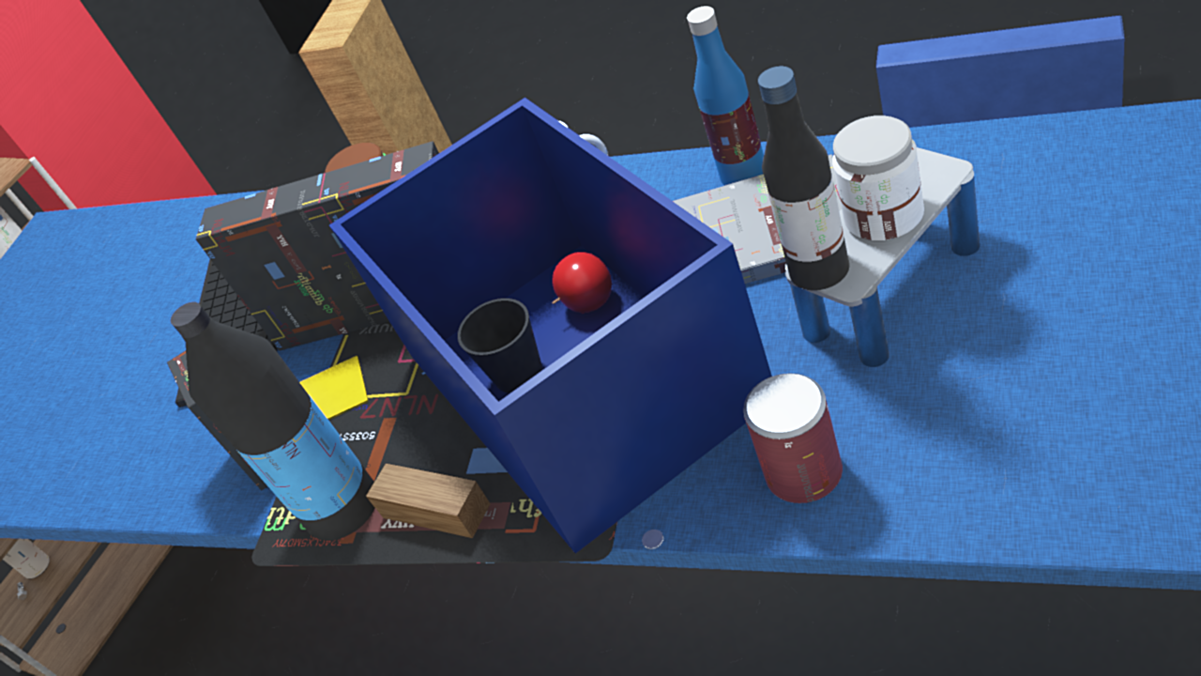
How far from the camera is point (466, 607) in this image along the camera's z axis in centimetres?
198.4

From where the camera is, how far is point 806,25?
2877mm

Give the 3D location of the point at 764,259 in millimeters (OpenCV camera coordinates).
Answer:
(184, -88, 1263)

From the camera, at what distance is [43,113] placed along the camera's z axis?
229.2 cm

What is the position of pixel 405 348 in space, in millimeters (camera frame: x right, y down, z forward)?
(-238, 13, 1376)

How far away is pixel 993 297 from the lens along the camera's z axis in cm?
115.9

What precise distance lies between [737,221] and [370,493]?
20.48 inches

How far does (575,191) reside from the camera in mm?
1281

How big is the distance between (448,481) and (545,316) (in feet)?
0.871

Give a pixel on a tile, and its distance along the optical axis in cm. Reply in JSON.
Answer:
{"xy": [338, 388], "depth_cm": 135.9}

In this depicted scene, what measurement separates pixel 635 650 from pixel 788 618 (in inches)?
9.95

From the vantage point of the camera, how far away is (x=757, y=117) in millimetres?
2680

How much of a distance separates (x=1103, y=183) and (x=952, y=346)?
27.4 cm

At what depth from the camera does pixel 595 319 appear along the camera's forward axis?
4.286ft

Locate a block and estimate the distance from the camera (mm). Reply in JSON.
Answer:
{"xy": [429, 499], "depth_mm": 1145}

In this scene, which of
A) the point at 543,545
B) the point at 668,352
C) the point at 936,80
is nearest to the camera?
the point at 668,352

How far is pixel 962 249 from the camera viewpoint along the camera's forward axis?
120.2 cm

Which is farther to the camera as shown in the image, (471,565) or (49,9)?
(49,9)

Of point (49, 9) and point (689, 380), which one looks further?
point (49, 9)
